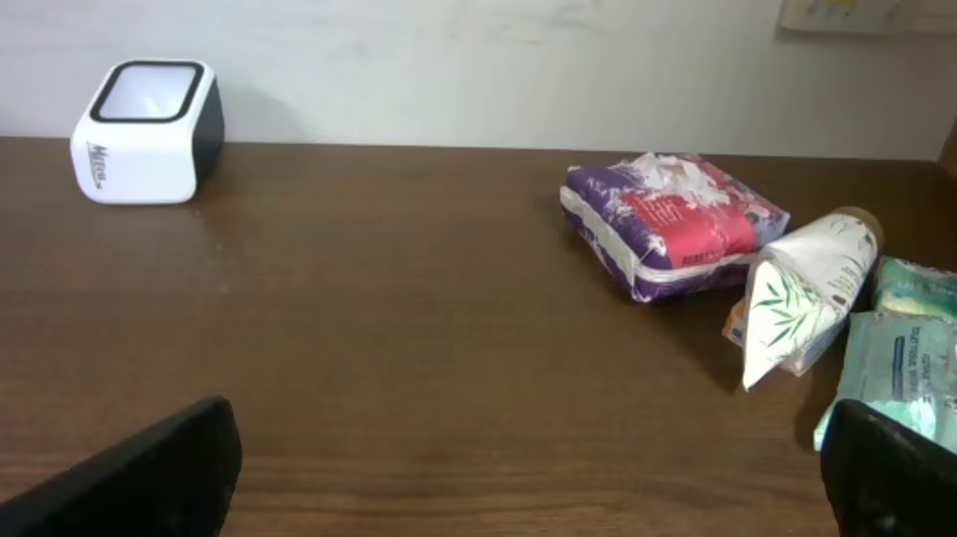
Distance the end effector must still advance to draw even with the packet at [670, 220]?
11.1 in.
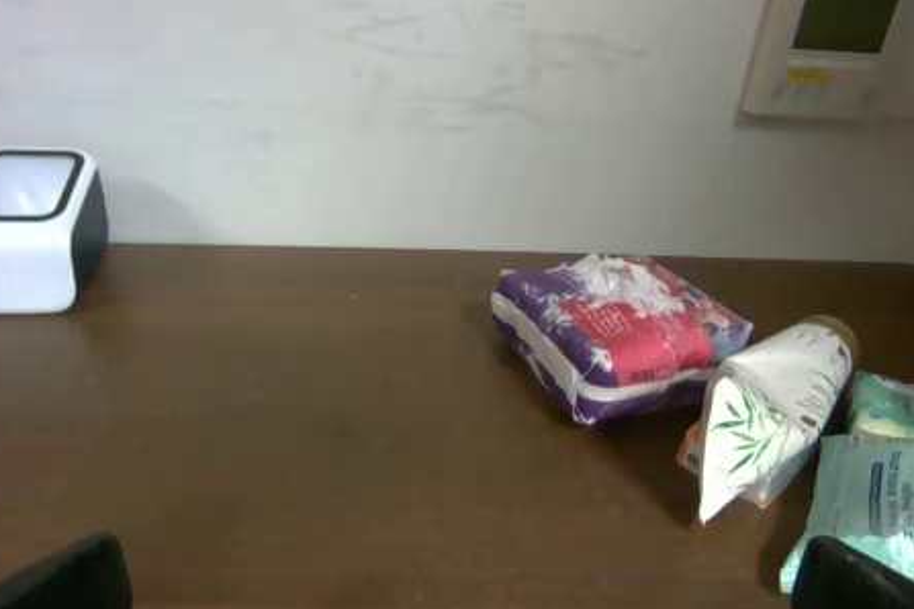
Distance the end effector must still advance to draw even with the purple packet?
11.0 in.
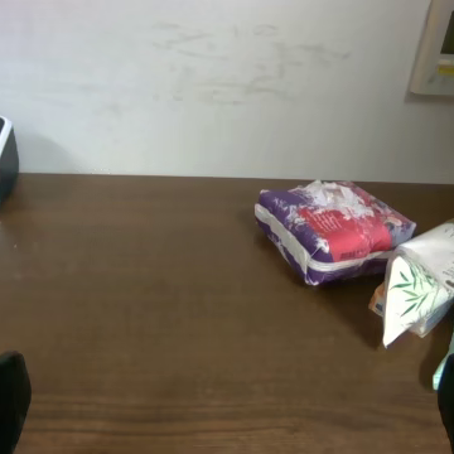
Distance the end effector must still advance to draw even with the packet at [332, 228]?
11.0 in.
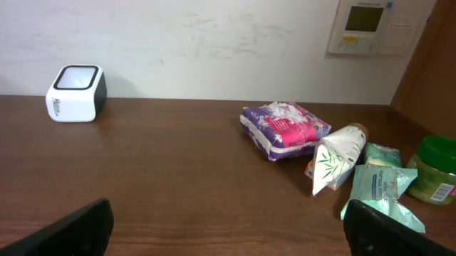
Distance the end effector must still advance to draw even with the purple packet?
10.9 in.
